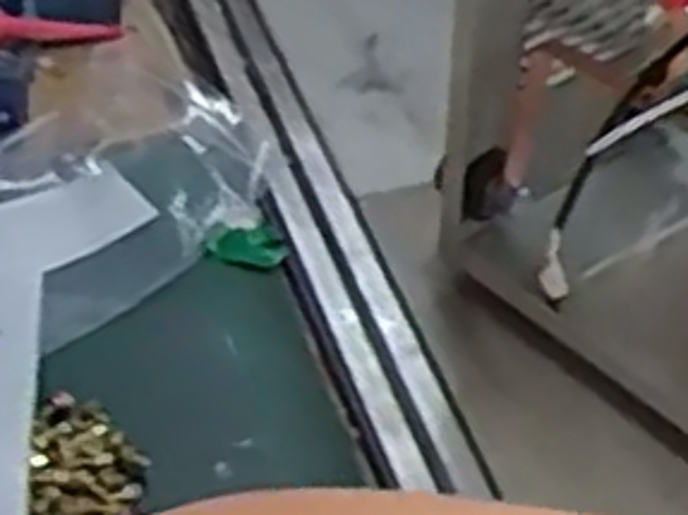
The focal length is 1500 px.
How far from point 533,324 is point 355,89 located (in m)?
0.29

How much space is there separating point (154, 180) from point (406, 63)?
24.9cm

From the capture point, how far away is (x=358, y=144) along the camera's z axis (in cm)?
98.1

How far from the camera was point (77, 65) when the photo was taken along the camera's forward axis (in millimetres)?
915

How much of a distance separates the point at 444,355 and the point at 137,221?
18.1 centimetres

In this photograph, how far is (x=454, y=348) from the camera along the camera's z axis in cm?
78.7

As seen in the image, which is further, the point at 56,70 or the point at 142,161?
the point at 56,70

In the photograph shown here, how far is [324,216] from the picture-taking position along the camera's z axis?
864 millimetres

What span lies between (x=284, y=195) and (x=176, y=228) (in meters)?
0.06

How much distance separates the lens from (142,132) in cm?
84.1

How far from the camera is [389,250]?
83.8 cm

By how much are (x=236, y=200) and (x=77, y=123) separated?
0.416 feet

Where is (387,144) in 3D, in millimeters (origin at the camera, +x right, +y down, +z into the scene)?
(28, -74, 976)

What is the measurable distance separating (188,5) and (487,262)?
0.34m

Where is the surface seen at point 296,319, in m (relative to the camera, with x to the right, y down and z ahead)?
(-0.025, 0.032, 0.777)

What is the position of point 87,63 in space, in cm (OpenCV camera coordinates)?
(-15.5, -11.8, 91.1)

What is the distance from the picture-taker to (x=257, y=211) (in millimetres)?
797

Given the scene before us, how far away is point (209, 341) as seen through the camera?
75.4 centimetres

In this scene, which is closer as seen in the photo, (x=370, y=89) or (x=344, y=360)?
(x=344, y=360)

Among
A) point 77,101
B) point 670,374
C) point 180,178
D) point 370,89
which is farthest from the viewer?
point 370,89

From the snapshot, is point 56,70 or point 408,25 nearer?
point 56,70

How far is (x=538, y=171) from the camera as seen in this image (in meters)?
0.79

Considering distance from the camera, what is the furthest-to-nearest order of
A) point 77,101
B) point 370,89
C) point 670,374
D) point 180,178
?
point 370,89
point 77,101
point 180,178
point 670,374
